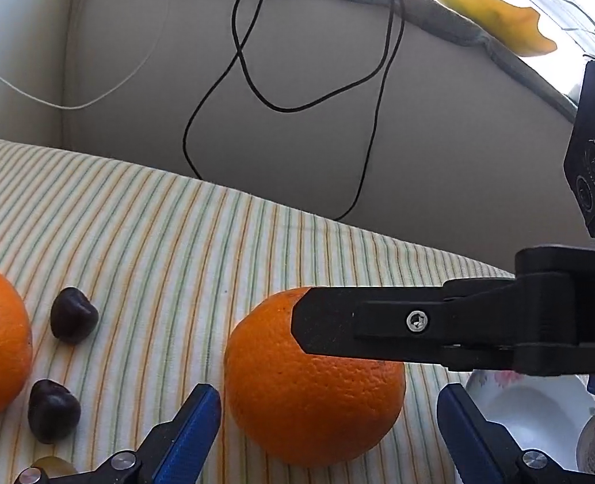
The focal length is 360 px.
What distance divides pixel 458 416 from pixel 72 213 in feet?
0.729

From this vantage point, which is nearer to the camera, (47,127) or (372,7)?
(372,7)

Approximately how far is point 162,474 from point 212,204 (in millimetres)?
181

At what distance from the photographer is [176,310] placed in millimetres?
167

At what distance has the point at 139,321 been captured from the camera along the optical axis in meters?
0.156

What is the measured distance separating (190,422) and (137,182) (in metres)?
0.180

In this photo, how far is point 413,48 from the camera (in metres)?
0.338

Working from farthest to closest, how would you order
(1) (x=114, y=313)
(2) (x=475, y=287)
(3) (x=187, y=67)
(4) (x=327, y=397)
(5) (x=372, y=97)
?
(5) (x=372, y=97)
(3) (x=187, y=67)
(1) (x=114, y=313)
(4) (x=327, y=397)
(2) (x=475, y=287)

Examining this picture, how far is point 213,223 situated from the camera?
216 mm

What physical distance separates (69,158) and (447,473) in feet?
1.043

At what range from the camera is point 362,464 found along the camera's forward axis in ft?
0.453

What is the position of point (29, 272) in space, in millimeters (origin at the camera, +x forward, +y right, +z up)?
(149, -144, -10)

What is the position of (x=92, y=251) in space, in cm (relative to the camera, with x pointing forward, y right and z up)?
(17.3, -11.4, -0.1)

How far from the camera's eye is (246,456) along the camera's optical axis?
12.7 cm

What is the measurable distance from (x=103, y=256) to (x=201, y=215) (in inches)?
2.67

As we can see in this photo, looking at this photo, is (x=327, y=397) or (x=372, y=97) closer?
(x=327, y=397)

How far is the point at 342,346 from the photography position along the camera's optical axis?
8.4cm

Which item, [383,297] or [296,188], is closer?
[383,297]

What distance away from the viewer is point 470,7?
1.082ft

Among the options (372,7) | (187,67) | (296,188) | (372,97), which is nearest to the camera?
(372,7)

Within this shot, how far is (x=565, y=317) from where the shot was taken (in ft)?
0.142

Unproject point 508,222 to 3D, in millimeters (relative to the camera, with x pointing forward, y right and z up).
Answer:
(492, 332, 41)
